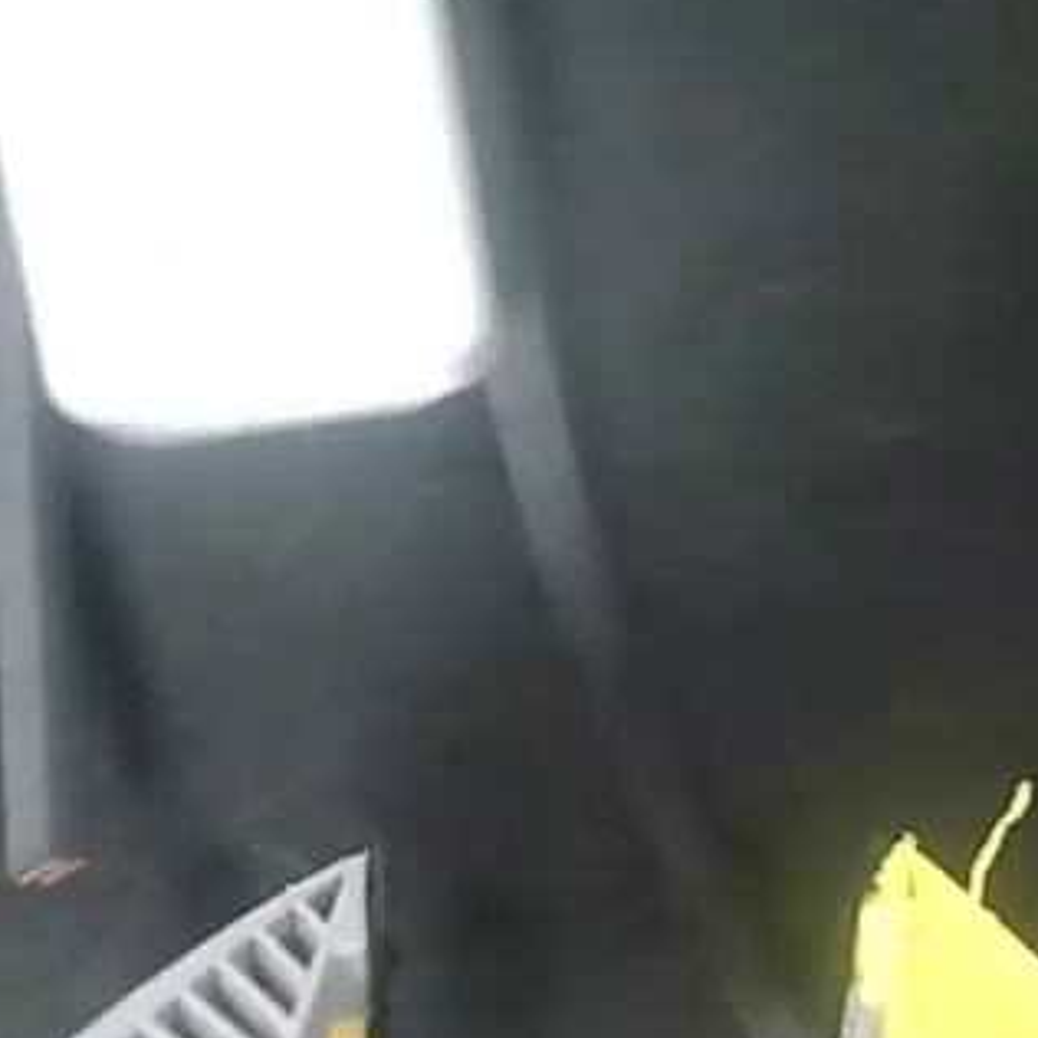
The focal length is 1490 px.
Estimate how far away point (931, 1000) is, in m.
0.11
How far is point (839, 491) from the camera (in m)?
0.14
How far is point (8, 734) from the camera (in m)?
0.13
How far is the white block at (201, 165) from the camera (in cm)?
12.3
